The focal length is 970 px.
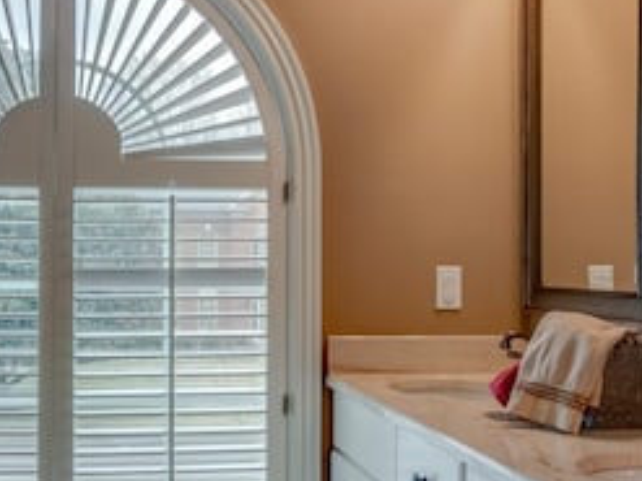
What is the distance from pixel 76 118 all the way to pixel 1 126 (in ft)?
0.65

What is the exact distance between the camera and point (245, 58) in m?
2.65

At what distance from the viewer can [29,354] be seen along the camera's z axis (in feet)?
8.18

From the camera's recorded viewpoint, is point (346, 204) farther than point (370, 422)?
Yes

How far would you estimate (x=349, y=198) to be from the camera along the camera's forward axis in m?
2.71

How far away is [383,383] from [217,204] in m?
0.65

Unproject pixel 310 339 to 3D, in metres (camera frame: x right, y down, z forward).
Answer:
(-0.03, 0.27, 2.65)

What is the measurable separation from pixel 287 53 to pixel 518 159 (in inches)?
28.1

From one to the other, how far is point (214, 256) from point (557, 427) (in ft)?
3.59

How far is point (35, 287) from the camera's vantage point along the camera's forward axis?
2496mm

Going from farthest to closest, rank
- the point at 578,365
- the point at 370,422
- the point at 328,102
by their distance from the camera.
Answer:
the point at 328,102 → the point at 370,422 → the point at 578,365

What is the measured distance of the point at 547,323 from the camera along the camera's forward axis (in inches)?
80.1

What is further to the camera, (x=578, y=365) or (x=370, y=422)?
(x=370, y=422)

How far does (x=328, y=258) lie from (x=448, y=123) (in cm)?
51

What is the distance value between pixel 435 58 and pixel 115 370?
1235 mm

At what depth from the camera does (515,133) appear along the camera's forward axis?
9.15ft

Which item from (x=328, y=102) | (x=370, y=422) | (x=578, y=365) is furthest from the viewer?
(x=328, y=102)

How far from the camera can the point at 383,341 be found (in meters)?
2.69

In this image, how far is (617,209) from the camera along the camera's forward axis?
2.31 m

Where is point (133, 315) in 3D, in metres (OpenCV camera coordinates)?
(-0.50, 0.20, 2.54)

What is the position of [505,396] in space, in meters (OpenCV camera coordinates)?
(0.38, 0.32, 2.04)

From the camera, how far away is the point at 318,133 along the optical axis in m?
2.68

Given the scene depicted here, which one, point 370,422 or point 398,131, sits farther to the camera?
point 398,131
